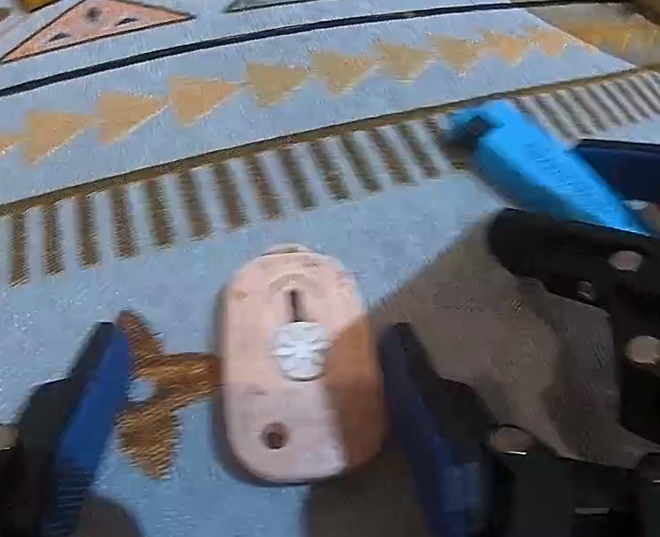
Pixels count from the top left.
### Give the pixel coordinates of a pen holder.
no pen holder in view

### Estimate the distance between the camera and the surface at (347,431). [inches]
4.6

### From where the camera stands, is the surface at (634,399) or the flat pink oval cutter closer?
surface at (634,399)

### Determine the distance from the surface at (472,181) to the surface at (579,354). [inches]
2.5

